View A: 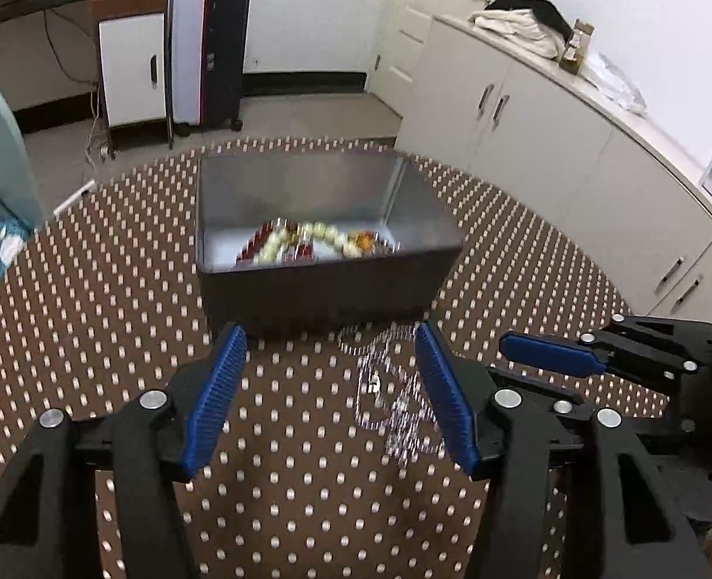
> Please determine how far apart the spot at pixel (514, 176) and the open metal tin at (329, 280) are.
around 100.4 centimetres
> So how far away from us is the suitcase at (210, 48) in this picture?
around 117.2 centimetres
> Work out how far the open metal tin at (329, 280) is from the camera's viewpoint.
around 17.4 centimetres
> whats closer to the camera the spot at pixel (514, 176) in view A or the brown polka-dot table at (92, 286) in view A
the brown polka-dot table at (92, 286) in view A
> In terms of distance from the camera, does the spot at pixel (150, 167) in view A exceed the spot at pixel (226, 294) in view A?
yes
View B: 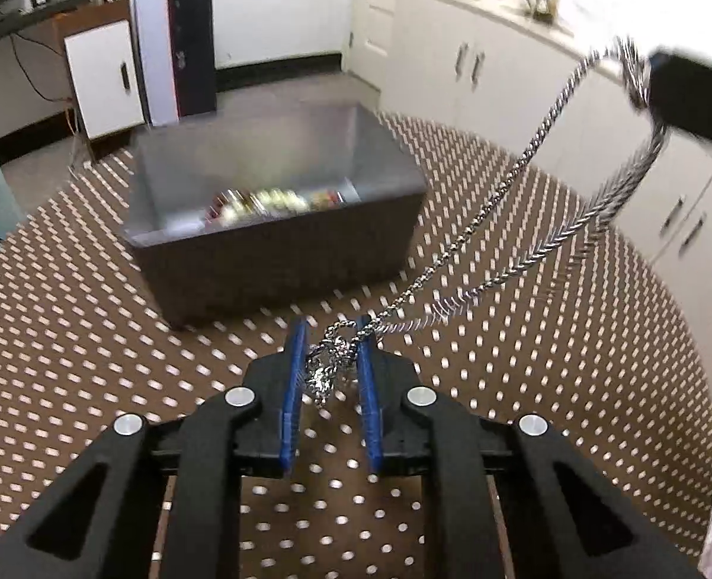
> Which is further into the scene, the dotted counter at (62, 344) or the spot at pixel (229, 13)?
the spot at pixel (229, 13)
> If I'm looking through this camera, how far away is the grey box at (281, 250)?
around 15.6 centimetres
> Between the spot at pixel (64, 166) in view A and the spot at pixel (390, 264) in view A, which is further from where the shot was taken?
the spot at pixel (64, 166) in view A
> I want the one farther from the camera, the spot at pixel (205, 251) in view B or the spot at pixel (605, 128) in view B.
the spot at pixel (605, 128) in view B
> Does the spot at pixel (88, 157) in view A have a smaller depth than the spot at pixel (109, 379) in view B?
no
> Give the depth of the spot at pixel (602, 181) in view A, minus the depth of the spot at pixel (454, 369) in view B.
56.5 centimetres
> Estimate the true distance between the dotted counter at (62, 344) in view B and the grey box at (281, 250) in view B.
around 13.6 centimetres
